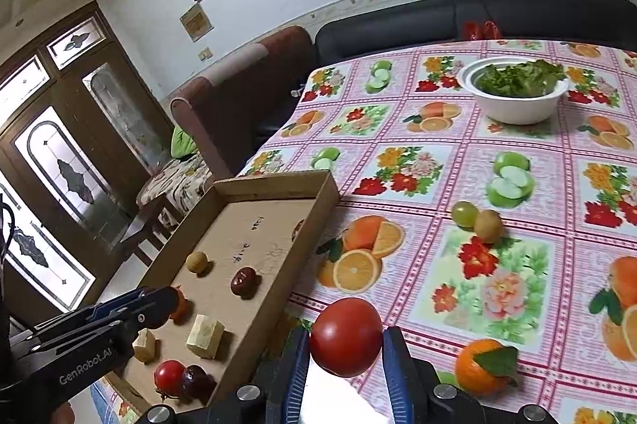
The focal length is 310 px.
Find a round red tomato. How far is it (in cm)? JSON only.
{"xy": [348, 332], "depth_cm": 11.6}
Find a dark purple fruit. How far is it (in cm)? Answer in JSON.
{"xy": [196, 383], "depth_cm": 21.4}
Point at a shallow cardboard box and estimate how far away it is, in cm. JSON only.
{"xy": [243, 223], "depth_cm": 37.4}
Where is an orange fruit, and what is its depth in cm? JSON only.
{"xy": [474, 379], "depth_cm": 14.7}
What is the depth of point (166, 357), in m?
0.269
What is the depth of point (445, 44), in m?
0.434
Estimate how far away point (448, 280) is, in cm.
22.4
